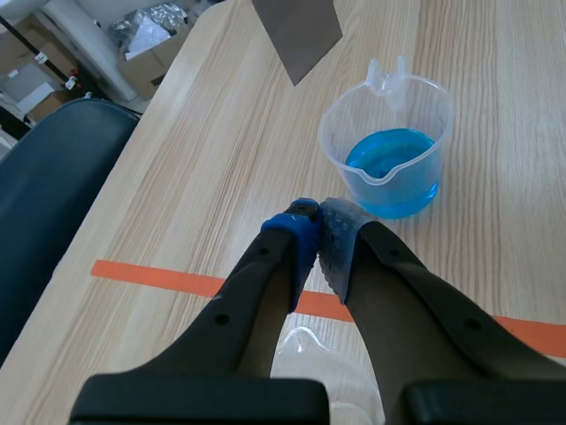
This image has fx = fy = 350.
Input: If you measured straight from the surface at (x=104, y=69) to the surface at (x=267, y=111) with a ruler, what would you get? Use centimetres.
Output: 202.0 cm
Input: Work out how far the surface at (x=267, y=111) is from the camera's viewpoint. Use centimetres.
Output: 43.5 cm
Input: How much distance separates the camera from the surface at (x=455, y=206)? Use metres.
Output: 0.284 m
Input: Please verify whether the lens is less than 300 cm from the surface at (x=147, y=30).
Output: Yes
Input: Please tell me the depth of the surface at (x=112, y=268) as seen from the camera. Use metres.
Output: 0.393 m
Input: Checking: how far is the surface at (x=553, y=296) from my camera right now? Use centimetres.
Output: 22.9 cm
